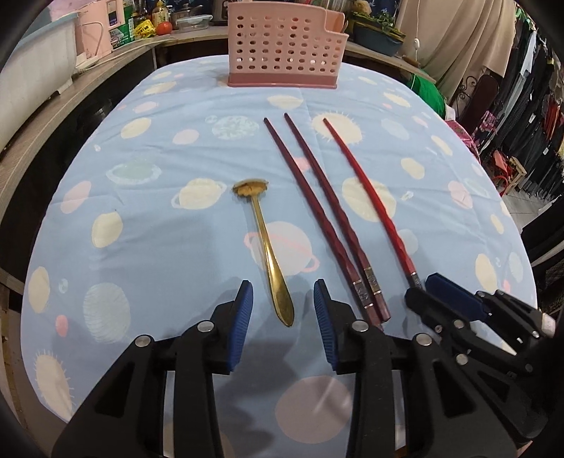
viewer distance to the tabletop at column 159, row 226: 148 millimeters.
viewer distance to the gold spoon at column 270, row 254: 145 millimeters.
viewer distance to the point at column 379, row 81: 397 millimeters.
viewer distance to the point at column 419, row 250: 161 millimeters.
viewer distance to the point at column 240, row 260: 142 millimeters.
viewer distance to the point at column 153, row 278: 127 millimeters.
